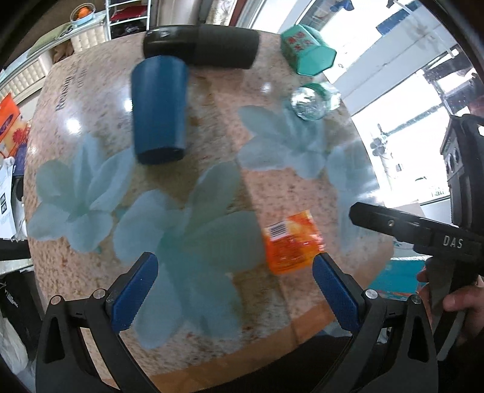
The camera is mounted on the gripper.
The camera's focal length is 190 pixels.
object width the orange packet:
0.061m
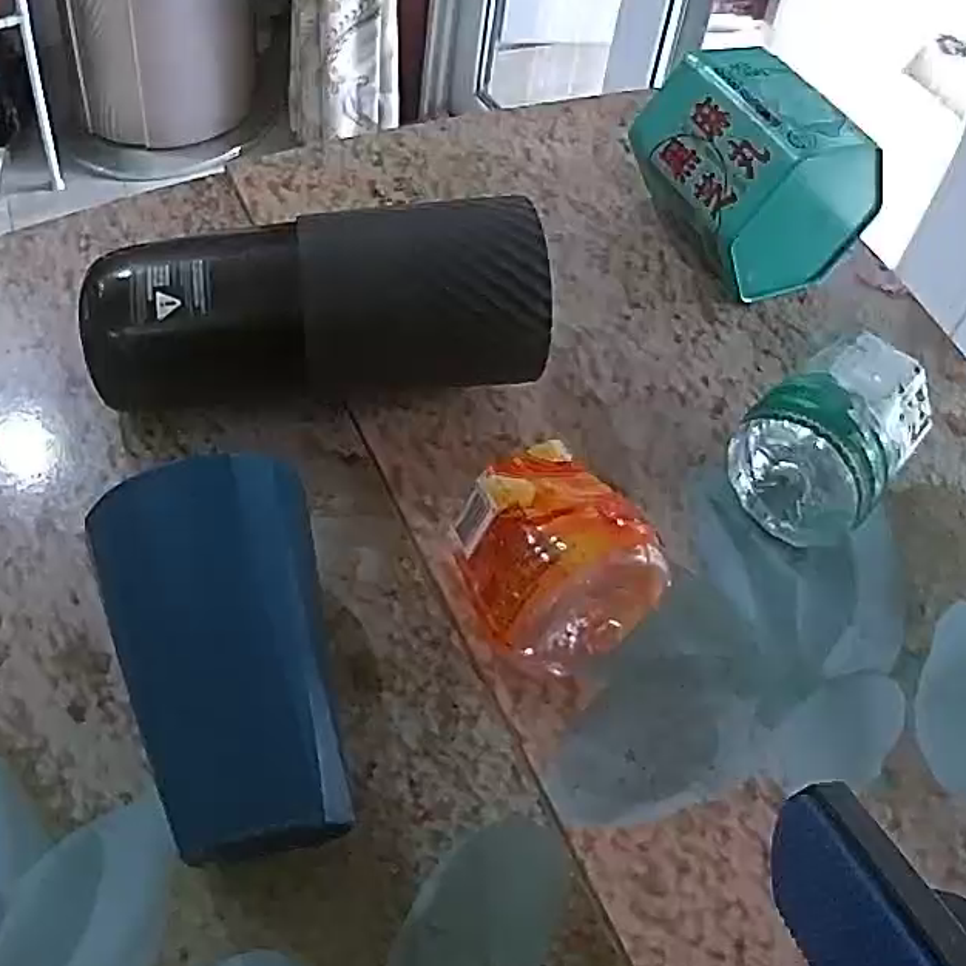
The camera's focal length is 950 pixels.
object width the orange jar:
0.073m
